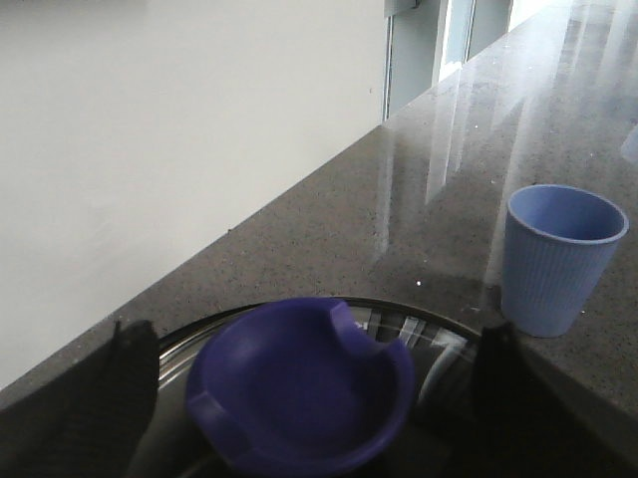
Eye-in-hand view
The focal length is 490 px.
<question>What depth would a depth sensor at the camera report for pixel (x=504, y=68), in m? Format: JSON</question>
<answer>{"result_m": 1.006}</answer>
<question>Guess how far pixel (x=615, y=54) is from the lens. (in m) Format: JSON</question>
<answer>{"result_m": 1.067}</answer>
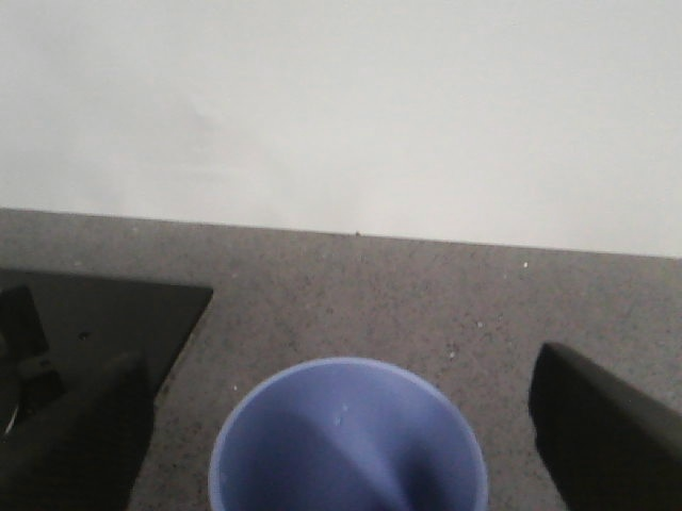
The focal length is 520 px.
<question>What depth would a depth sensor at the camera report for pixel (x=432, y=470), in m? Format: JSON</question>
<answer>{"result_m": 0.186}</answer>
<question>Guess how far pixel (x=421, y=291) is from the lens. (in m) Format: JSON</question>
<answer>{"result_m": 0.411}</answer>
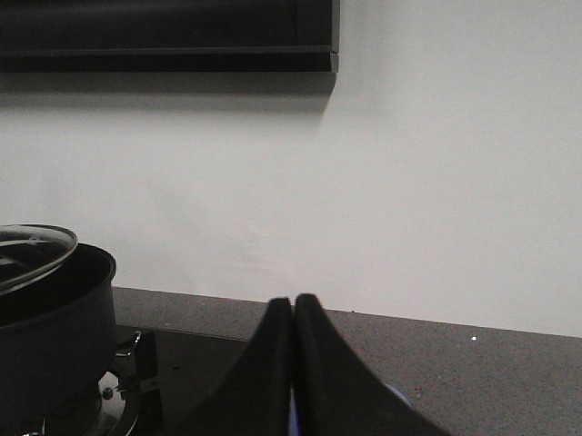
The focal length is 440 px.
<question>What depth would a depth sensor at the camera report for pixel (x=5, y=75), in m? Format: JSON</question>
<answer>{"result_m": 0.619}</answer>
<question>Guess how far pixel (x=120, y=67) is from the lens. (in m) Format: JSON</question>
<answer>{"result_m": 0.511}</answer>
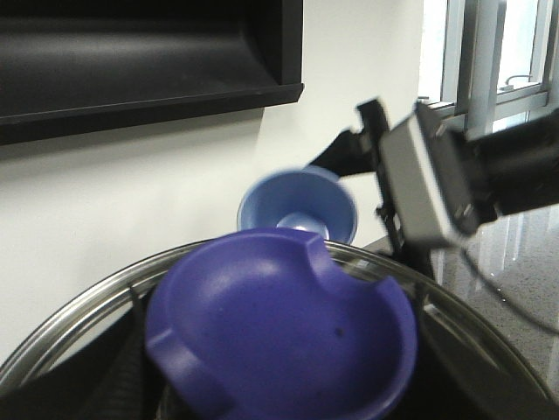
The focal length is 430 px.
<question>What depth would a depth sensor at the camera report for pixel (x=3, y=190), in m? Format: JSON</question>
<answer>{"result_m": 0.413}</answer>
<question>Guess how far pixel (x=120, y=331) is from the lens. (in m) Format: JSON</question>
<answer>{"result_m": 0.091}</answer>
